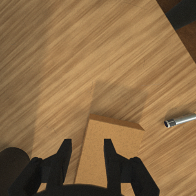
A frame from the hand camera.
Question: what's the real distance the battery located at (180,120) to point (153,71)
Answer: Straight line: 3.3 in.

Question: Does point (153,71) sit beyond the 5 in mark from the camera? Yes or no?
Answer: yes

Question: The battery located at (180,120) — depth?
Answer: That's 7.8 in.

